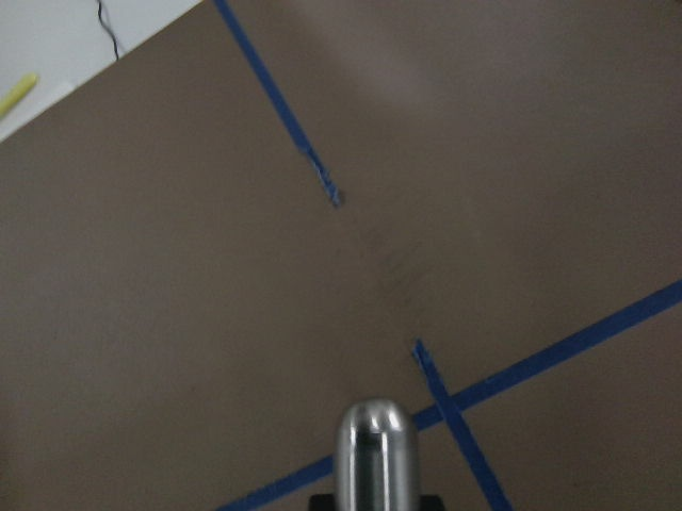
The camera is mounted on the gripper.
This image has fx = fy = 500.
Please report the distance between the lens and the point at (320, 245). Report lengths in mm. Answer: Approx. 308 mm
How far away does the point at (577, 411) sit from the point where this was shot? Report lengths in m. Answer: Approx. 0.245 m
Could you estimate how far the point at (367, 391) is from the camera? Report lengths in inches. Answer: Approx. 10.9 in
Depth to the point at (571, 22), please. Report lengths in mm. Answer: Approx. 300 mm
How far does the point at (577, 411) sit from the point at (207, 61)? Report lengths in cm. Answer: Approx. 33.9 cm
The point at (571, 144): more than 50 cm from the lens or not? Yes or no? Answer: No
